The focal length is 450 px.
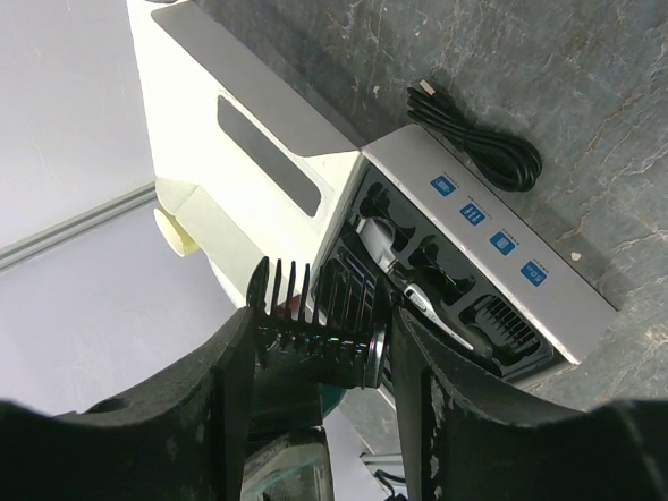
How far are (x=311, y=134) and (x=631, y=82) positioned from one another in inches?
7.70

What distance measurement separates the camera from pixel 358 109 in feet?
1.317

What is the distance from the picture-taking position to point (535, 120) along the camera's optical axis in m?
0.284

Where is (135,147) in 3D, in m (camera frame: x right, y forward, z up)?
(-0.385, 0.854, 0.199)

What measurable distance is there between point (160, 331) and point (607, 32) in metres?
0.862

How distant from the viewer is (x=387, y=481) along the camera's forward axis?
0.839 m

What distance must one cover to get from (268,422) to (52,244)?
88.2 centimetres

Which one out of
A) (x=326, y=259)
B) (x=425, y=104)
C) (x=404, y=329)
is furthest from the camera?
(x=326, y=259)

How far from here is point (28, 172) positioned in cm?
72.7

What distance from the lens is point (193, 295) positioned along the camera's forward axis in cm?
93.0

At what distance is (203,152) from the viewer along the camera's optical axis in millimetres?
530

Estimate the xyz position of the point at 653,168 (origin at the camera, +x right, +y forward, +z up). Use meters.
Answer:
(0.179, 0.247, 0.046)

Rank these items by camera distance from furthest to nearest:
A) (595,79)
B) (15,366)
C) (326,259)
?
(15,366) > (326,259) > (595,79)

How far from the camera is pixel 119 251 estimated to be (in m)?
0.927

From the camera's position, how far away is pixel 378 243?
1.320 feet

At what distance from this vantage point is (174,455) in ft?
0.203

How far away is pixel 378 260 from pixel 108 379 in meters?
0.664

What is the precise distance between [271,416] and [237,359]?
0.313ft

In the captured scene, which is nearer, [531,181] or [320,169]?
[531,181]

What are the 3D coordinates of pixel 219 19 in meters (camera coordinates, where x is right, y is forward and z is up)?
(-0.129, 0.495, 0.259)

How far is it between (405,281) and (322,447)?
257mm

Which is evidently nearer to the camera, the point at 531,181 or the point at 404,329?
the point at 404,329

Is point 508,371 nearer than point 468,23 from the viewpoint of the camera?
No
